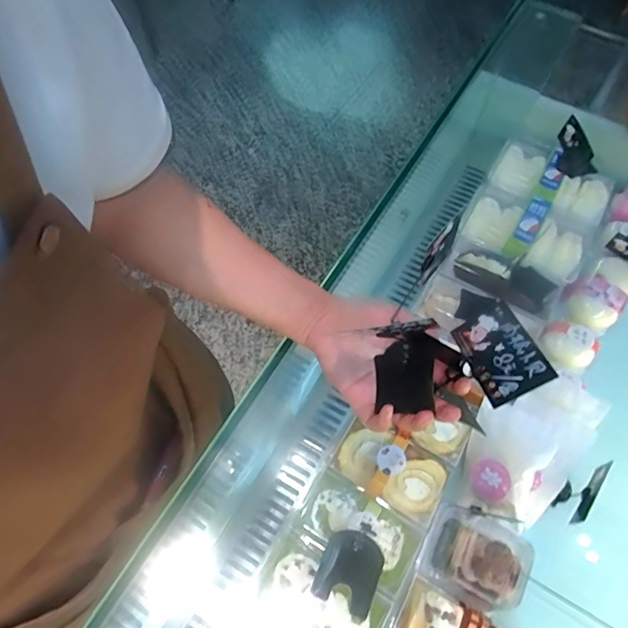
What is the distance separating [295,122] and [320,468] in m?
1.634

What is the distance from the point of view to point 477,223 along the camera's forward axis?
2.738ft

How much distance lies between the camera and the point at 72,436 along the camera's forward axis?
26.5 cm

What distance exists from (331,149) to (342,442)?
1.478 metres

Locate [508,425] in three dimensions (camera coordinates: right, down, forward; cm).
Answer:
(25.6, 14.6, 62.3)

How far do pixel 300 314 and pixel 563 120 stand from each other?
675mm

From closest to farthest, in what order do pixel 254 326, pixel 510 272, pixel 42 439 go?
1. pixel 42 439
2. pixel 510 272
3. pixel 254 326

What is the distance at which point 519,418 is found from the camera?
0.626 meters

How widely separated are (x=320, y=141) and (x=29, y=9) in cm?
178.1

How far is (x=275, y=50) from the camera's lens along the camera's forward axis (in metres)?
2.209

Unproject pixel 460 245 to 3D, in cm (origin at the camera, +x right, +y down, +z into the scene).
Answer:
(26.0, -12.2, 84.3)

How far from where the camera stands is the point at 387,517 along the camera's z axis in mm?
609

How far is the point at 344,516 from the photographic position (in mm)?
609

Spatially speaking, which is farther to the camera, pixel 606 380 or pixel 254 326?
pixel 254 326

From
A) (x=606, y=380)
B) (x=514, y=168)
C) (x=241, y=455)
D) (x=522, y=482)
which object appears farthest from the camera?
(x=606, y=380)

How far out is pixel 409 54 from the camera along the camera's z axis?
218.7 centimetres

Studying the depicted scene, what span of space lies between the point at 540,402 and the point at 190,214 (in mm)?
522

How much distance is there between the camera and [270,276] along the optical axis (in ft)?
1.420

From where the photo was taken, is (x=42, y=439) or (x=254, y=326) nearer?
(x=42, y=439)

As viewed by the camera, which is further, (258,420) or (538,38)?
(538,38)

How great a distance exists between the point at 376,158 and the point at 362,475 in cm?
146.9

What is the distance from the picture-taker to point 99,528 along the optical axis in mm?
340

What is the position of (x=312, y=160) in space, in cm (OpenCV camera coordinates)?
(-0.6, -59.6, 184.2)
